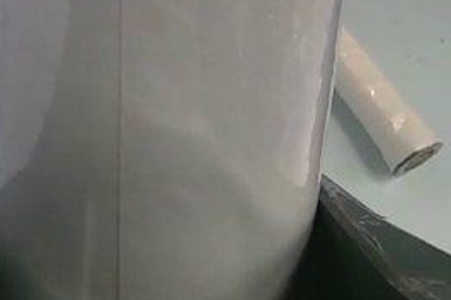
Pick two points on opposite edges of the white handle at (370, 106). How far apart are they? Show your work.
Real size ≈ 2.6 cm
Opposite edges: (358, 117), (394, 87)
Size in pixels = sqrt((394 - 358)^2 + (117 - 87)^2) = 47 px
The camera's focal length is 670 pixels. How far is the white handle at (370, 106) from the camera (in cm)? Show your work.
Distance from the camera = focal length * real size / size in pixels = 670 * 2.6 / 47 = 37.1 cm
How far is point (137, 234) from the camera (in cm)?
9.3
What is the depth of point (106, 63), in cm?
8.7
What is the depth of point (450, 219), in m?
0.36
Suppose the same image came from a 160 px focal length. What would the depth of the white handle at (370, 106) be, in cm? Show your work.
Distance from the camera = focal length * real size / size in pixels = 160 * 2.6 / 47 = 8.9 cm
